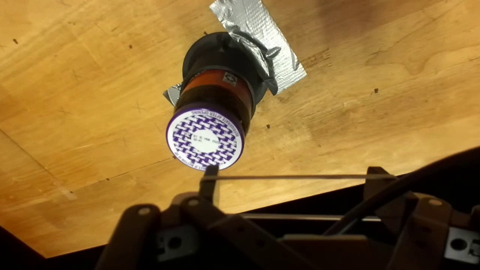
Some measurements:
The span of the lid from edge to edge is 0.063 meters.
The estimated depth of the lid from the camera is 0.223 meters.
